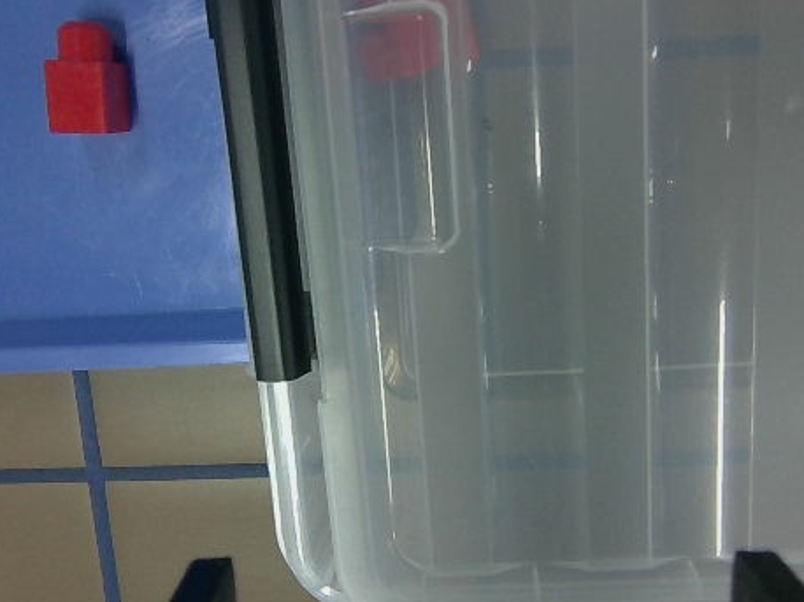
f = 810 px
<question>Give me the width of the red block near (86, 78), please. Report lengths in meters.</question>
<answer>It's about 0.043 m across.</answer>
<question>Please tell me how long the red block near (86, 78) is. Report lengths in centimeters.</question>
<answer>About 6.0 cm, I think.</answer>
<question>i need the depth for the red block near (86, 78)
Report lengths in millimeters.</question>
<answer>420 mm or so.</answer>
